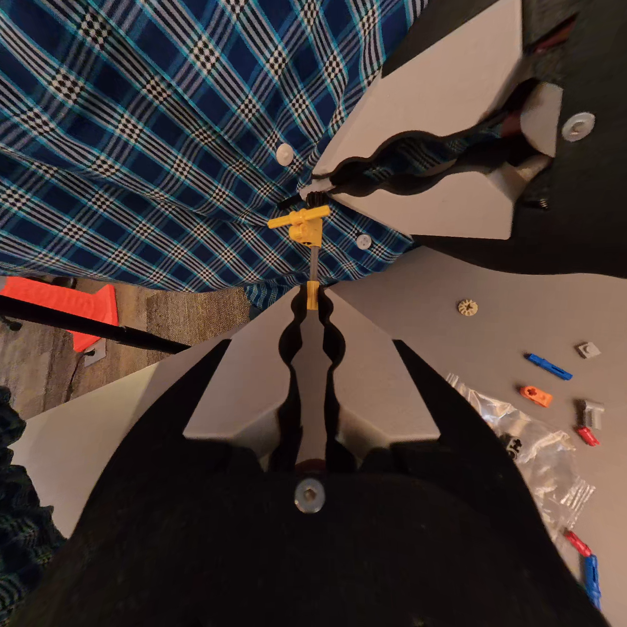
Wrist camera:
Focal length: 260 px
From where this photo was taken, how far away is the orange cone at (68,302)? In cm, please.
141.2 cm

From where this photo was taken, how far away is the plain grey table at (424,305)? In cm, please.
21.6 cm

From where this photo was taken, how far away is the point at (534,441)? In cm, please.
16.5 cm

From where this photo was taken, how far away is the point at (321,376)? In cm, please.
22.8 cm

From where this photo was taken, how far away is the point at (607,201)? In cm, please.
6.8 cm

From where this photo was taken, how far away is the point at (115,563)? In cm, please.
4.1 cm

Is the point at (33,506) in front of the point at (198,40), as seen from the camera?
nope

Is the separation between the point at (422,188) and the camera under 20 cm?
yep

